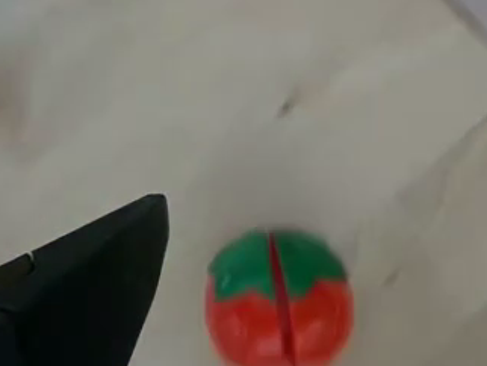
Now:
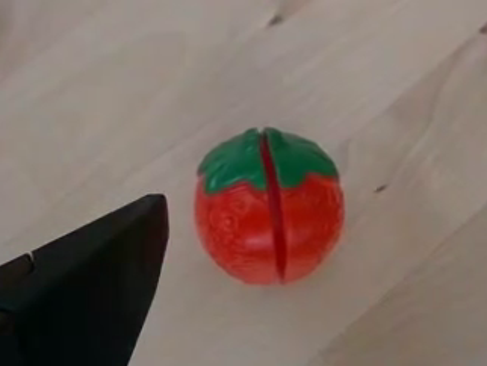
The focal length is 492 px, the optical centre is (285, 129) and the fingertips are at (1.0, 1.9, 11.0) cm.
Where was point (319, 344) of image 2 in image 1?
out of view
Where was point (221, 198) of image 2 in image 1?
[231, 303]
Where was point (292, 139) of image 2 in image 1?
[300, 241]
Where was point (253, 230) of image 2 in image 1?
[262, 335]
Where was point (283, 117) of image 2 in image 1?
[293, 207]
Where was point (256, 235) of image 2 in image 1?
[265, 340]
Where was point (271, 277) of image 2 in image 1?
out of view
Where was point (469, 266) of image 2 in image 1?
[484, 358]
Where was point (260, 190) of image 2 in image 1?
[269, 298]
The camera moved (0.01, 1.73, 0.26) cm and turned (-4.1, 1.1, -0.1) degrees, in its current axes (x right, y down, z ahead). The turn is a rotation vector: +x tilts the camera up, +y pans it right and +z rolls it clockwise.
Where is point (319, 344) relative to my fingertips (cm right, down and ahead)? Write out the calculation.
Same point in image 1: out of view, so can't triangulate
Estimated depth ≈ 14.9 cm
Right of the camera = (x − centre x) × depth / focal length = (319 − 285) × 14.9 / 492 = 1.0 cm
Down from the camera = (y − centre y) × depth / focal length = (344 − 129) × 14.9 / 492 = 6.5 cm
From the fingertips = (right, down, depth) − fingertips = (1.0, 6.5, 14.9) − (1.0, 1.9, 11.0) = (0.0, 4.6, 3.9) cm
Between the fingers? no
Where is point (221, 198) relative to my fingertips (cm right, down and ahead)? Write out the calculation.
Same point in image 1: (231, 303)
Lens distortion: small
Corrected for the turn = (231, 303) rotated by (4.1, -1.1, 0.1) degrees = (222, 265)
Disparity in y = 265 − 198 = 67 px
Pixels from centre = 265 − 129 = 136 px
Depth = (focal length × move down − pixels from centre × move ahead) / disparity = (492 × 1.73 − 136 × 0.26) / 67 = (851.16 − 35.36) / 67 = 815.8 / 67 = 12.2 cm
Right of the camera = (x − centre x) × depth / focal length = (221 − 285) × 12.2 / 492 = -1.6 cm
Down from the camera = (y − centre y) × depth / focal length = (198 − 129) × 12.2 / 492 = 1.7 cm
From the fingertips = (right, down, depth) − fingertips = (-1.6, 1.7, 12.2) − (1.0, 1.9, 11.0) = (-2.6, -0.2, 1.2) cm
Between the fingers? maybe
